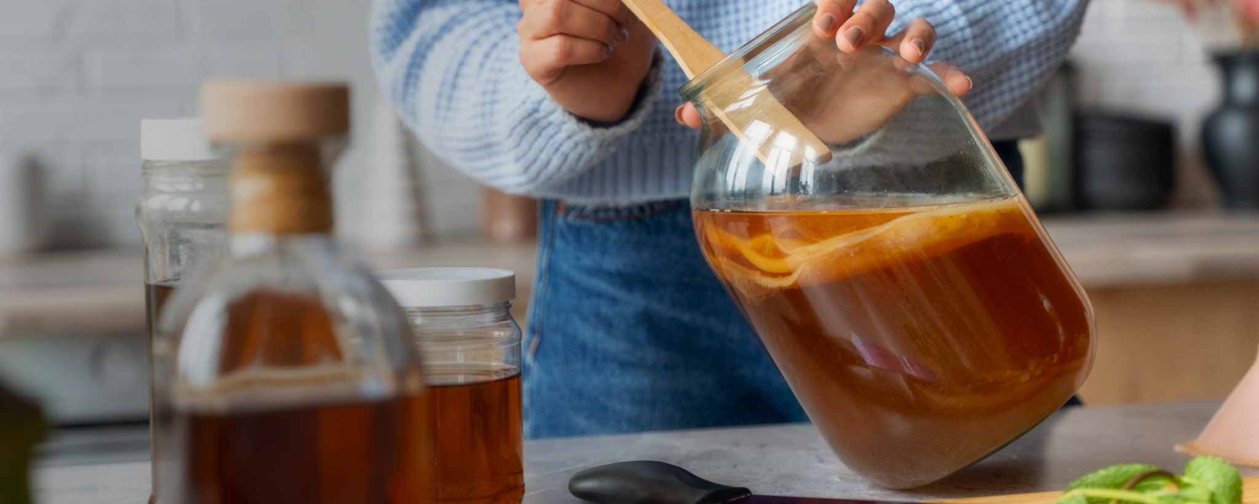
Before I do anything, I need to know how wide the cork stopper near (x=277, y=152) is.
[A] 0.023 m
[B] 0.012 m
[C] 0.042 m
C

How long is the white jar lid near (x=449, y=286) physically?
[A] 0.263 m
[B] 0.538 m
[C] 0.128 m
[D] 0.063 m
D

